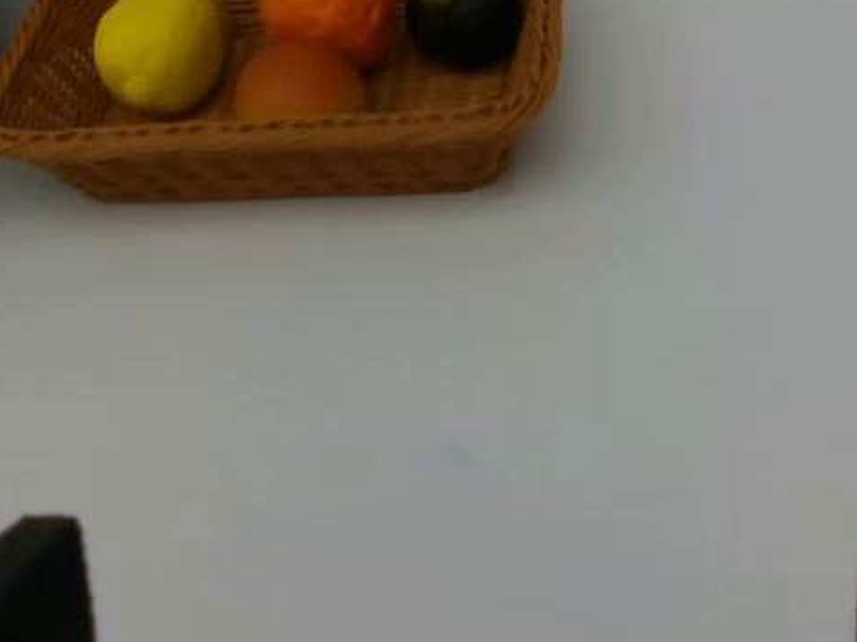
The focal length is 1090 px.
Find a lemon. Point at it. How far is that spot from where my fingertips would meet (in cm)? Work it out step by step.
Where the fingertips would meet: at (479, 565), depth ~ 12.0 cm
Lemon: at (160, 35), depth ~ 59.3 cm
Forward = object depth - fingertip depth = 59.3 - 12.0 = 47.3 cm
Right of the fingertips ~ -15.4 cm
Down from the fingertips ~ -16.6 cm
Straight-line distance = sqrt(forward**2 + right**2 + down**2) = sqrt(47.3**2 + (-15.4)**2 + (-16.6)**2) = 52.4 cm
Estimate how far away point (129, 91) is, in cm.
59.9
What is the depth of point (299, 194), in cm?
57.1
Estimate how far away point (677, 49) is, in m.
0.618
